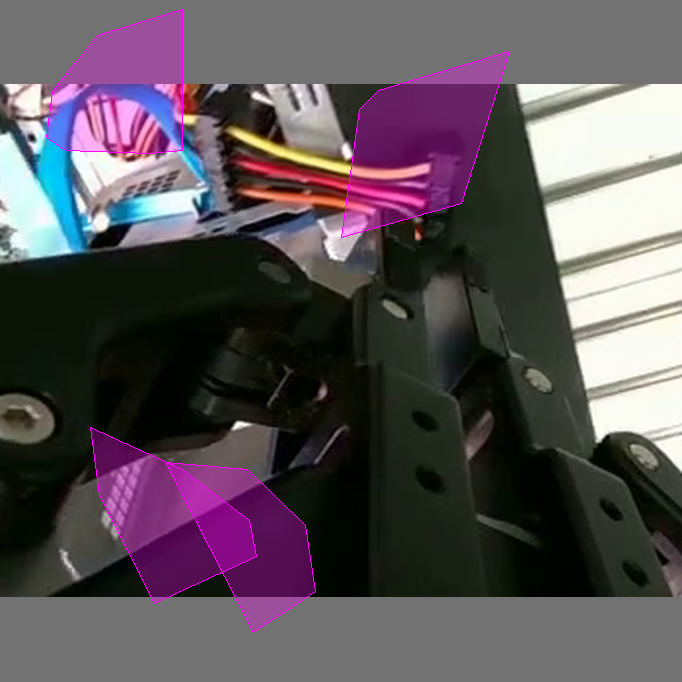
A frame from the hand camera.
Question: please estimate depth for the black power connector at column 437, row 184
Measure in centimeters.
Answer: 15.1 cm

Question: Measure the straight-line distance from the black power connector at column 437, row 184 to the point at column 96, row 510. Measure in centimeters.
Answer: 18.8 cm

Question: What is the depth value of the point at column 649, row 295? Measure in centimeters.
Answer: 37.8 cm

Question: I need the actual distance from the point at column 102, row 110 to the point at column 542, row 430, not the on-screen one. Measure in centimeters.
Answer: 20.5 cm

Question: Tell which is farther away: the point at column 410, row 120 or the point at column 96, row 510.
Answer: The point at column 96, row 510

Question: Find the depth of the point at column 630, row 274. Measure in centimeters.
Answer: 37.3 cm

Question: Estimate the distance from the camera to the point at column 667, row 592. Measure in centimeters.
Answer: 8.5 cm

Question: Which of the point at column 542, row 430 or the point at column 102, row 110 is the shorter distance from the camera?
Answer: The point at column 542, row 430

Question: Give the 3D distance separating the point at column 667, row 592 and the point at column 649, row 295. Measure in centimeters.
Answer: 32.0 cm

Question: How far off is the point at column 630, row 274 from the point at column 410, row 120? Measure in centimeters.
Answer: 25.1 cm

